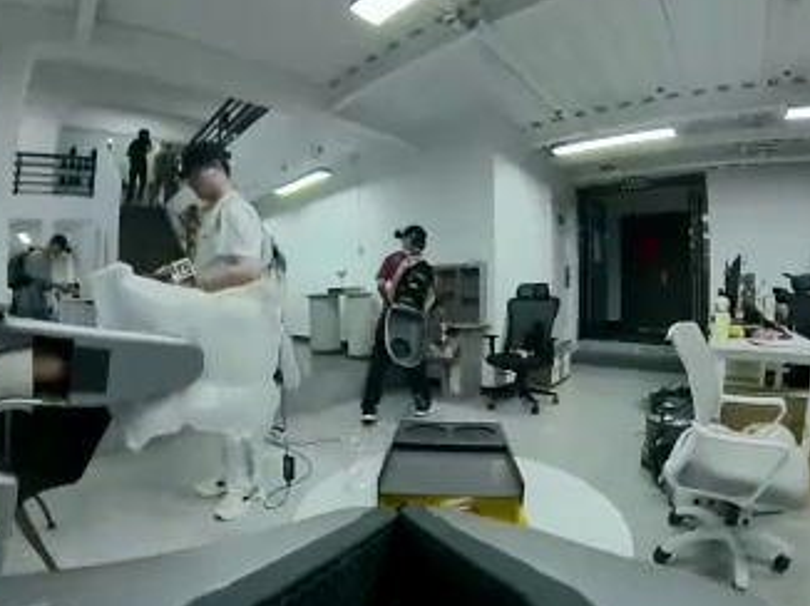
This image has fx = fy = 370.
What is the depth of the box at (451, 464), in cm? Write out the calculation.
Actual size: about 21.6 cm
Edge pixels: (385, 456), (523, 474)
Apparent size = sqrt((523 - 385)^2 + (474 - 456)^2) = 139 px
Distance = focal length * actual size / apparent size = 370 * 21.6 / 139 = 57.5 cm
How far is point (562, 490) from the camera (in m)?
0.59
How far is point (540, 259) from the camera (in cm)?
398.7
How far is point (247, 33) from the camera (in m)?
2.09
